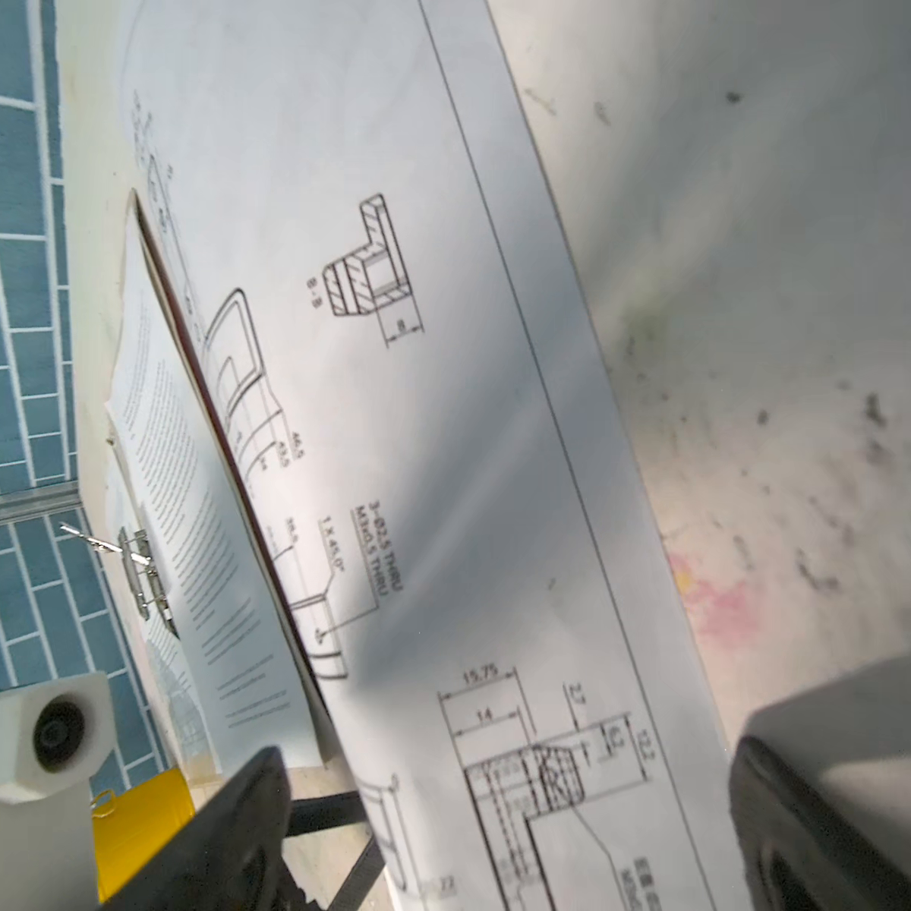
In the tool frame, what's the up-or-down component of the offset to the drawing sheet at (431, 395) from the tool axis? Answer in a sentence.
Go 51 millimetres up.
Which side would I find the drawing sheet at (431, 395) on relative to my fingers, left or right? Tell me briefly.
Looks like left.
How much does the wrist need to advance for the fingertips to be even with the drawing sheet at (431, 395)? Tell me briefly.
46 millimetres from the fingertips.
